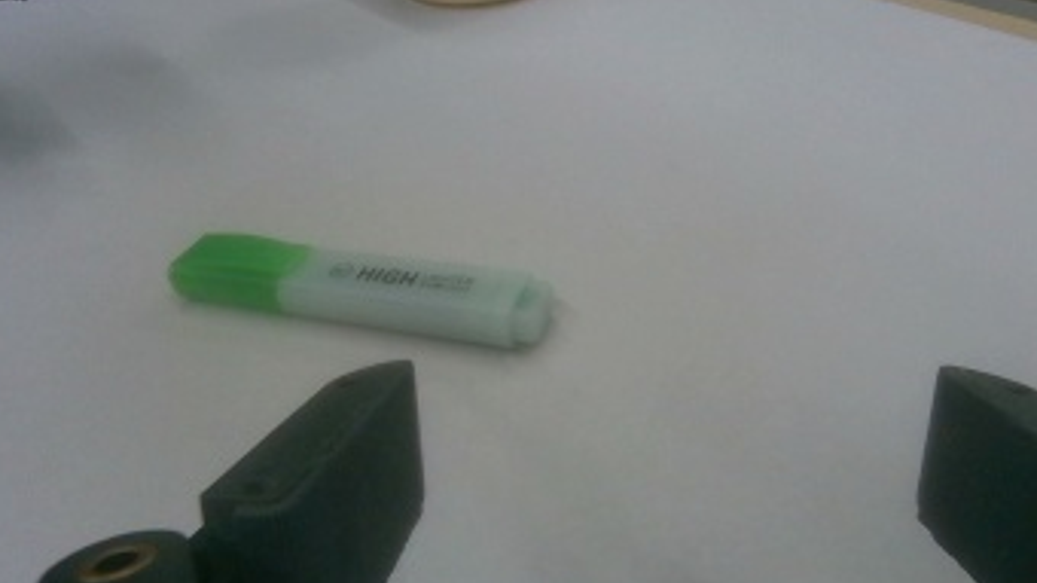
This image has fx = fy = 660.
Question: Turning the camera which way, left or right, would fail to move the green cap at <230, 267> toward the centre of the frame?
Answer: right

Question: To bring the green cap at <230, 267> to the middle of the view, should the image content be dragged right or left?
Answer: right

